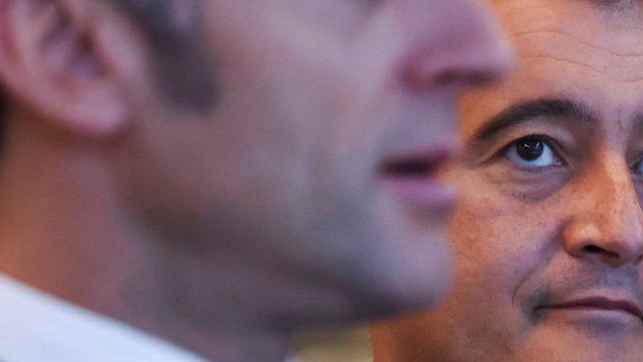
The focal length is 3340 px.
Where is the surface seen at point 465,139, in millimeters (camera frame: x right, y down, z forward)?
(110, -32, 2564)

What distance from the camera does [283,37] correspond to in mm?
1671

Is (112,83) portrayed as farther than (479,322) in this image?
No

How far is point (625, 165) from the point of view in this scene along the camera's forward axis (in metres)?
2.45

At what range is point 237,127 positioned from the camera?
1.69 metres

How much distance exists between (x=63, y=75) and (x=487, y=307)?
2.67ft

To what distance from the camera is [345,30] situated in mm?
1688

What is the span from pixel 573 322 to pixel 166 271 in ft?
2.39

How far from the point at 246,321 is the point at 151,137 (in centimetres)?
11

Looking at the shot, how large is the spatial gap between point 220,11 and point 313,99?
0.21 feet

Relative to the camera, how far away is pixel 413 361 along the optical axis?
8.41 feet

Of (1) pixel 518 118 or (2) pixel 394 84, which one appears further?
(1) pixel 518 118

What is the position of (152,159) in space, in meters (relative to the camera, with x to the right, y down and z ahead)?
(-0.09, -0.01, 1.70)

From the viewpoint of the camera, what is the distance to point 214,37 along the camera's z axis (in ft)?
5.51

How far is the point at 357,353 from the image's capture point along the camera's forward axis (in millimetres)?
7429

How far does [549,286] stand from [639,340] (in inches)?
3.0

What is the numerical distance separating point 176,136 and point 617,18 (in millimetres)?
910

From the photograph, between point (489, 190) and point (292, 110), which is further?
point (489, 190)

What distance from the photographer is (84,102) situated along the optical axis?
168cm

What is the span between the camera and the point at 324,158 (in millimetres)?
1686

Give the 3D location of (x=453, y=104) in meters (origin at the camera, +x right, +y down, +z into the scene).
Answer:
(0.07, -0.04, 1.75)
